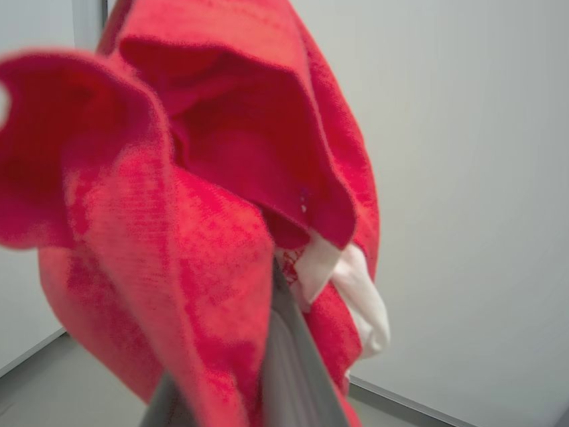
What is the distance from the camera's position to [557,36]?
438 millimetres

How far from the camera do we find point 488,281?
0.564 meters

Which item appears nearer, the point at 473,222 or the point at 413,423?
the point at 473,222

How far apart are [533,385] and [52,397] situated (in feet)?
2.861

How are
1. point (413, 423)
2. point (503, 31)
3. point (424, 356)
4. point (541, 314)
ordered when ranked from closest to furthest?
point (503, 31) → point (541, 314) → point (424, 356) → point (413, 423)

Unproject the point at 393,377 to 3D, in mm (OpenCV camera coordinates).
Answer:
(208, 319, 670)

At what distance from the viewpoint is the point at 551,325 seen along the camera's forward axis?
55.4 centimetres

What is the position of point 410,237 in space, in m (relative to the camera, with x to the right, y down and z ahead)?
(0.205, 0.040, 0.579)

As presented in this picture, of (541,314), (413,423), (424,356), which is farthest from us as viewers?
(413,423)

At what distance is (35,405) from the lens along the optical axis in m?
0.560

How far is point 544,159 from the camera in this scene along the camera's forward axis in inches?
19.32

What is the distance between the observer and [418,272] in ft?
1.944

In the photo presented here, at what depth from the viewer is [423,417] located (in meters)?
0.731

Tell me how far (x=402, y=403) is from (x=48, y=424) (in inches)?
26.68

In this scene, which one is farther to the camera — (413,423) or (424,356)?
(413,423)

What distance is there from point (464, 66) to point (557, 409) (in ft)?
1.885

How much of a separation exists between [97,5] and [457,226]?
721 millimetres

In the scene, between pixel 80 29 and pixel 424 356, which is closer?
pixel 80 29

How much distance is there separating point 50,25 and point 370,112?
1.690 ft

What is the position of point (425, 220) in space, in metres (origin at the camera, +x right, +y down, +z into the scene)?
(0.223, 0.012, 0.564)

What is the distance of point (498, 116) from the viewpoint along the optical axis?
48.9cm

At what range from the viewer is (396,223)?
1.897 ft

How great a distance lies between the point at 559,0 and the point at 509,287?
0.392 metres
